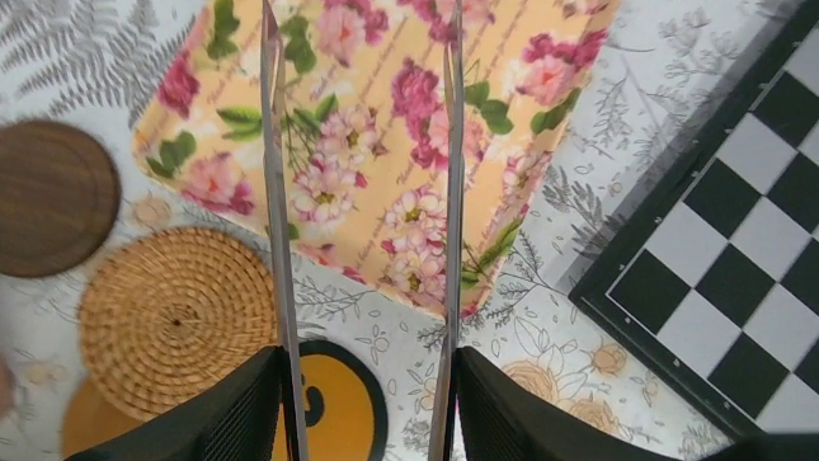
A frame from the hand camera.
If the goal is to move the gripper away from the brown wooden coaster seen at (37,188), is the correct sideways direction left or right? right
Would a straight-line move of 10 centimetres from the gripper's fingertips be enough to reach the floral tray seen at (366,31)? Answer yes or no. no
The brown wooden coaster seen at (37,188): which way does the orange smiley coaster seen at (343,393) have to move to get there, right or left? left
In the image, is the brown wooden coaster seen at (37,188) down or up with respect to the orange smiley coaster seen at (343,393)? up
